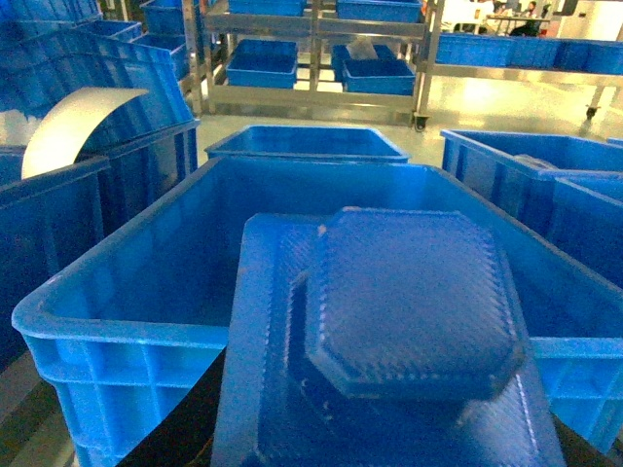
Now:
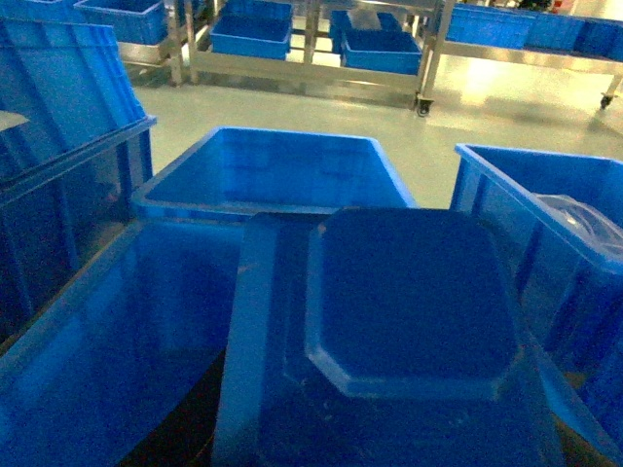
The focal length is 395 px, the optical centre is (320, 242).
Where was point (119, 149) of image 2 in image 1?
[177, 139]
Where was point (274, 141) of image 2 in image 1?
[294, 134]
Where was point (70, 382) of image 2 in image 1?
[195, 225]
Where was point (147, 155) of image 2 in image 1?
[194, 148]
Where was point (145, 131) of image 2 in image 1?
[193, 129]
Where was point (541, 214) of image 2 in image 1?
[500, 157]
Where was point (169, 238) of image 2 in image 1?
[236, 170]
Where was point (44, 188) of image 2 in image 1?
[138, 153]
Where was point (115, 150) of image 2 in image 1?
[174, 139]
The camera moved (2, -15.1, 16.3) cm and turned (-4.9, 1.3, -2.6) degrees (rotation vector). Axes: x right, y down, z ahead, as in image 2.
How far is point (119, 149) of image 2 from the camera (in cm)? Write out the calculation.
Same point in image 1: (177, 139)
Lens distortion: small
Corrected for the turn = (177, 139) rotated by (4.9, -1.3, 2.6) degrees = (168, 94)
Parallax in y = 94 − 149 = -55 px
Pixels from centre = 94 − 242 = -148 px
Depth = (focal length × move down − pixels from centre × move ahead) / parallax = (395 × (-15.1) − (-148) × 16.3) / (-55) = (-5964.5 − (-2412.4)) / (-55) = -3552.1 / (-55) = 64.6 cm
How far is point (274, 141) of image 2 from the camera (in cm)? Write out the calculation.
Same point in image 1: (294, 134)
Lens distortion: small
Corrected for the turn = (294, 134) rotated by (4.9, -1.3, 2.6) degrees = (290, 95)
Parallax in y = 95 − 141 = -46 px
Pixels from centre = 95 − 242 = -147 px
Depth = (focal length × move down − pixels from centre × move ahead) / parallax = (395 × (-15.1) − (-147) × 16.3) / (-46) = (-5964.5 − (-2396.1)) / (-46) = -3568.4 / (-46) = 77.6 cm
